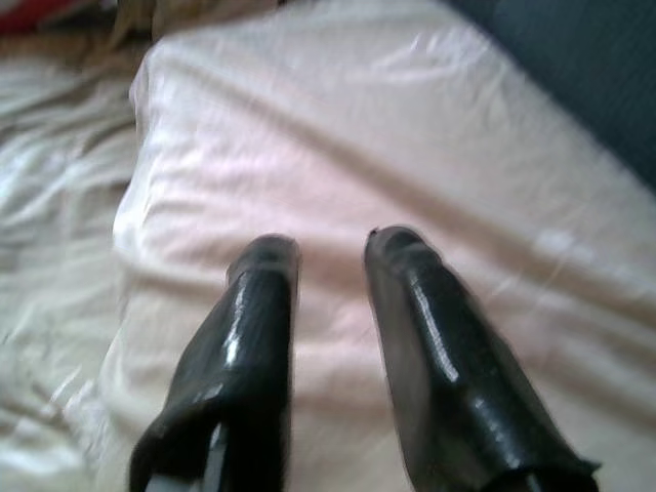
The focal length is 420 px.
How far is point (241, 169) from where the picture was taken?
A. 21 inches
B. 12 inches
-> B.
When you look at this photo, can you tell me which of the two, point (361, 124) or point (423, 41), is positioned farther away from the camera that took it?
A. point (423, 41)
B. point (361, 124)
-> A.
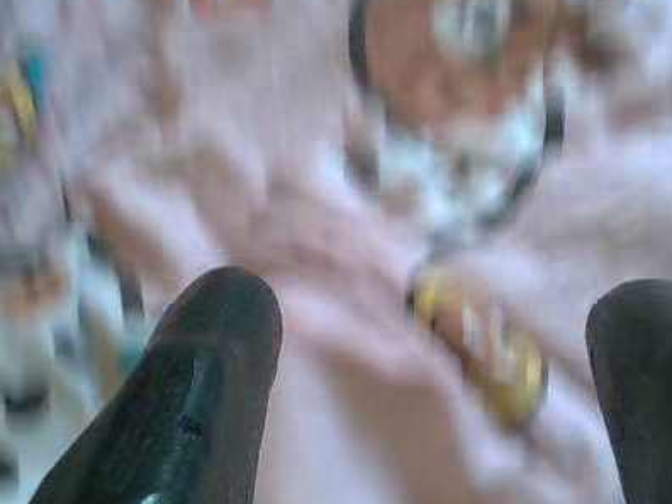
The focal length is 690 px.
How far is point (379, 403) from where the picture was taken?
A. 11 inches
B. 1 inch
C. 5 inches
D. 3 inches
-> A.
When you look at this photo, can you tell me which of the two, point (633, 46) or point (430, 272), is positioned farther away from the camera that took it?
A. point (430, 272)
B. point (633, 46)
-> B.
